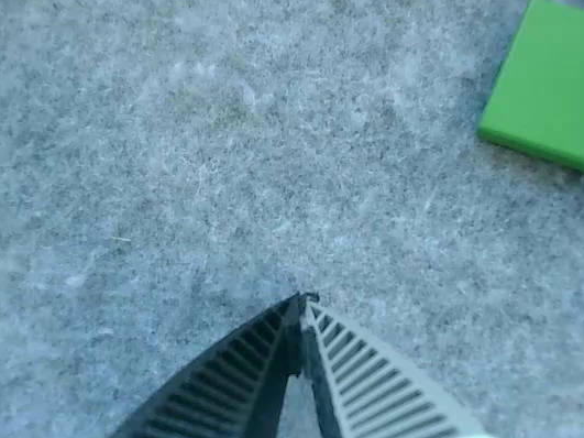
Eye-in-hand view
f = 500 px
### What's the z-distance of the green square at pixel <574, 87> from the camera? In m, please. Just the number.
0.117

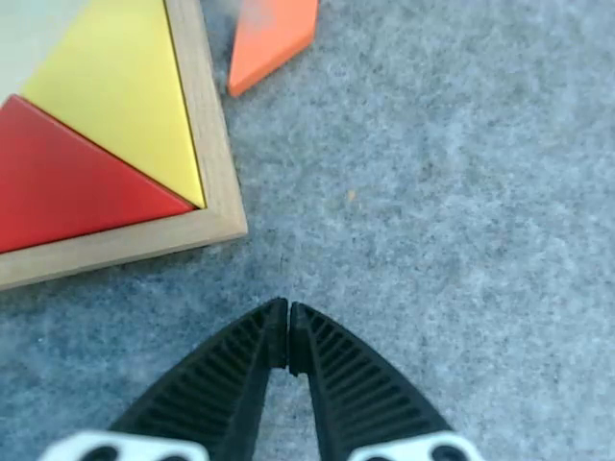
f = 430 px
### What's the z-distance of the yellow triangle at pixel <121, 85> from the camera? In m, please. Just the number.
0.137

